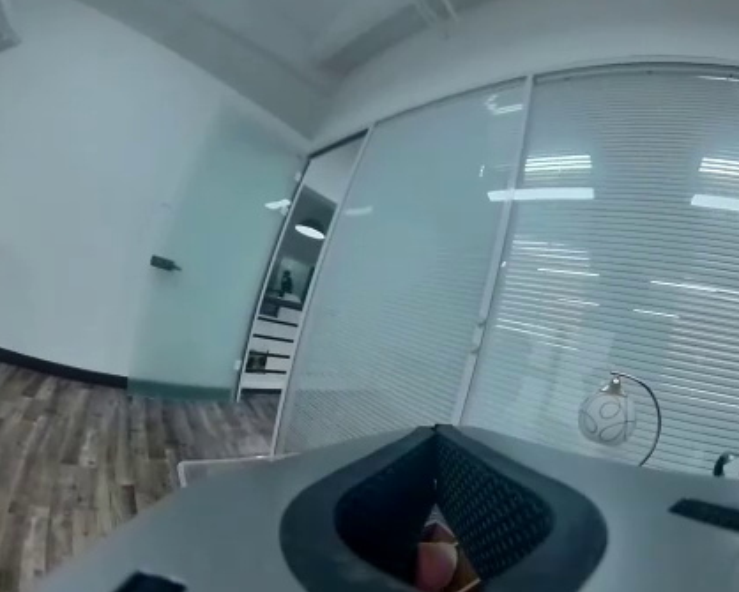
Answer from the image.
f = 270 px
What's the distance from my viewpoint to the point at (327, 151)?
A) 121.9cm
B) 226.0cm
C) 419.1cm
B)

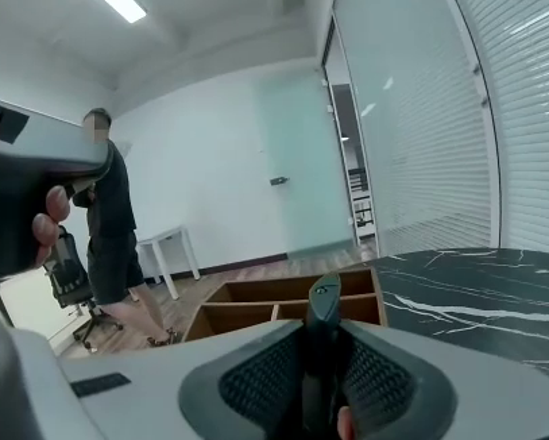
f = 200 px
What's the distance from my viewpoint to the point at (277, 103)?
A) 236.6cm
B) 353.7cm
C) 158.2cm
A)

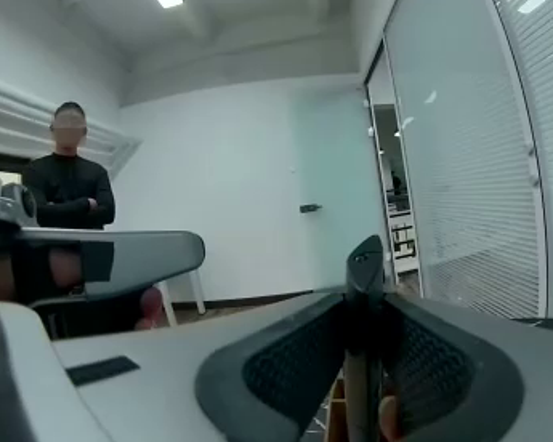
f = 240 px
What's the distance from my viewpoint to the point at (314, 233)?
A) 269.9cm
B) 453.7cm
A)

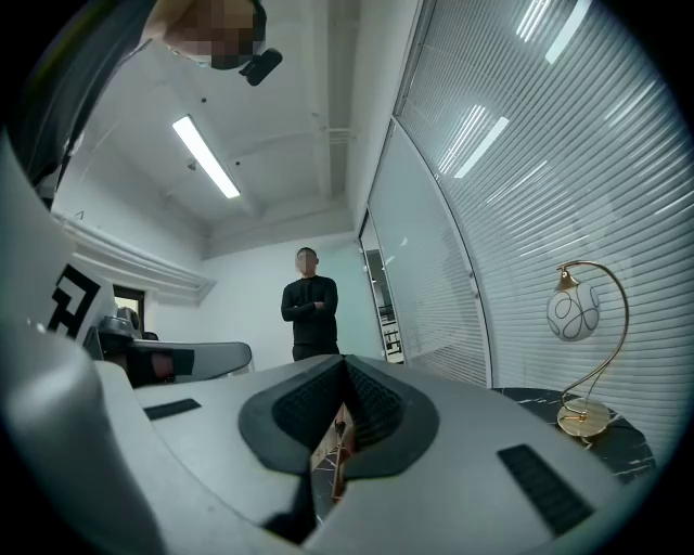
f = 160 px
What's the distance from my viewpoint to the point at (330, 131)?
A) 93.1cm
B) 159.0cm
B)

